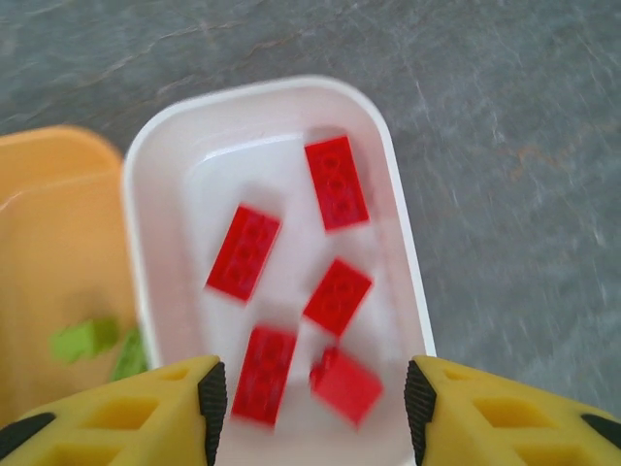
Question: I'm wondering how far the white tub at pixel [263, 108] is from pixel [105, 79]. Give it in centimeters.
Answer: About 15 cm

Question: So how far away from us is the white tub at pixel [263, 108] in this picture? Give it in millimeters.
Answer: About 249 mm

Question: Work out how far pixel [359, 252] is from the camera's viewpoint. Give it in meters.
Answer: About 0.28 m

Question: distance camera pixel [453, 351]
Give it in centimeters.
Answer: About 28 cm

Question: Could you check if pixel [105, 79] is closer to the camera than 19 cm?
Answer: No

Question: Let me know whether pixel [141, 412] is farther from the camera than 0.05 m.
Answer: Yes

